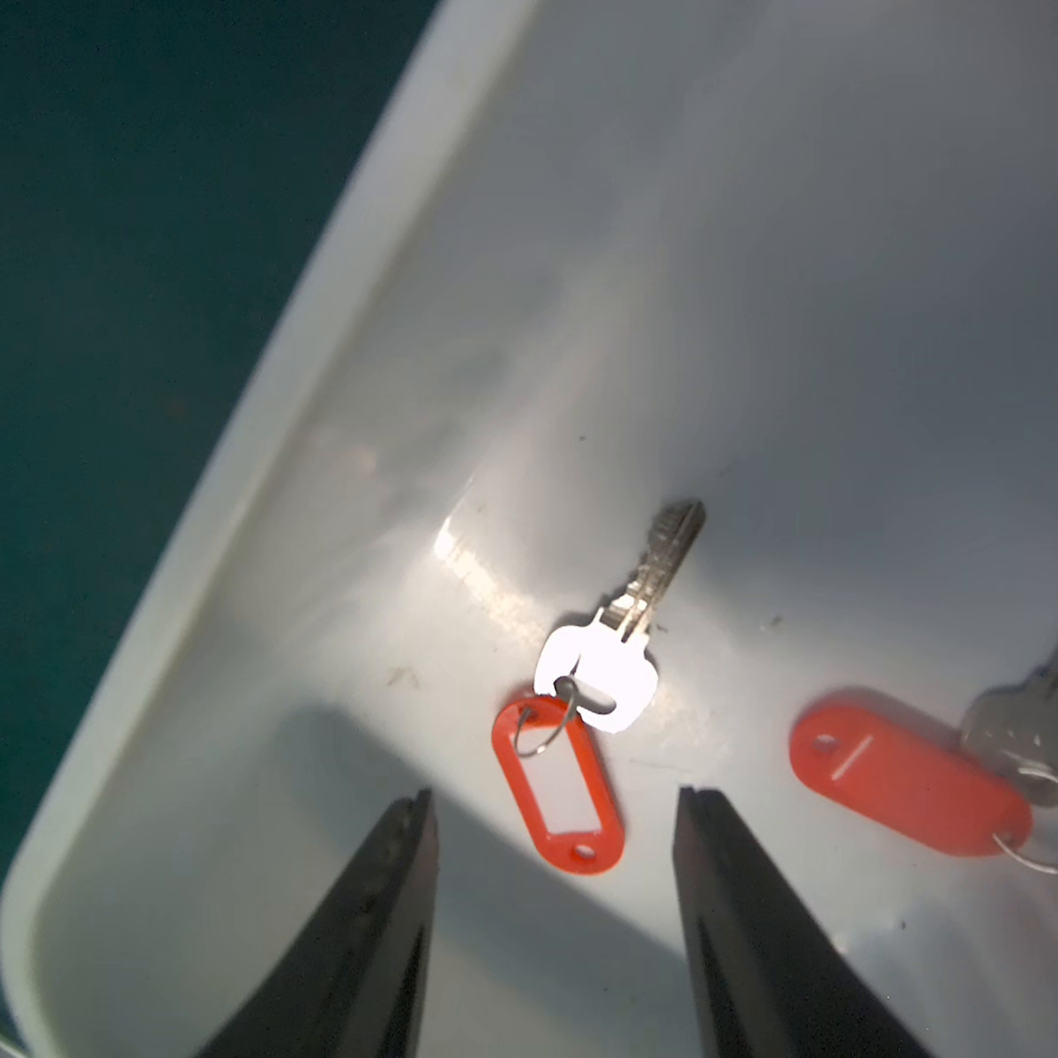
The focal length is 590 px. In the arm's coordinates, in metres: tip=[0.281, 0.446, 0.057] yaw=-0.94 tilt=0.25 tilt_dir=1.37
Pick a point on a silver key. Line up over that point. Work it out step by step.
Silver key: pixel (594, 651)
Going straight down, the gripper lands at: (596, 708)
Offset right in the picture ≈ -0.001 m
Offset up in the picture ≈ 0.013 m
Picture right, in the arm's axes = (cos(yaw), sin(yaw)) = (cos(-0.94), sin(-0.94)) = (0.590, -0.808)
Picture up, in the arm's axes = (-sin(yaw), cos(yaw)) = (0.808, 0.590)
Move = offset right × picture right + offset up × picture up = -0.001 × (0.590, -0.808) + 0.013 × (0.808, 0.590) = (0.010, 0.008) m
Goal = tip + move = (0.281, 0.446) + (0.010, 0.008) = (0.291, 0.454) m
Distance to move = √(0.010² + 0.008²) = 0.013 m
Already lined up (within 0.02 m)? 0.013 < 0.02, so yes
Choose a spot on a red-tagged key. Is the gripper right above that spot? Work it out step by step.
Red-tagged key: pixel (865, 762)
Going straight down, the gripper lands at: (596, 708)
Offset right in the picture ≈ 0.056 m
Offset up in the picture ≈ -0.005 m
Picture right, in the arm's axes = (cos(yaw), sin(yaw)) = (cos(-0.94), sin(-0.94)) = (0.590, -0.808)
Picture up, in the arm's axes = (-sin(yaw), cos(yaw)) = (0.808, 0.590)
Move = offset right × picture right + offset up × picture up = 0.056 × (0.590, -0.808) + (-0.005) × (0.808, 0.590) = (0.029, -0.048) m
Goal = tip + move = (0.281, 0.446) + (0.029, -0.048) = (0.310, 0.398) m
Distance to move = √(0.029² + (-0.048)²) = 0.056 m
Lined up (within 0.02 m)? 0.056 ≥ 0.02, so no
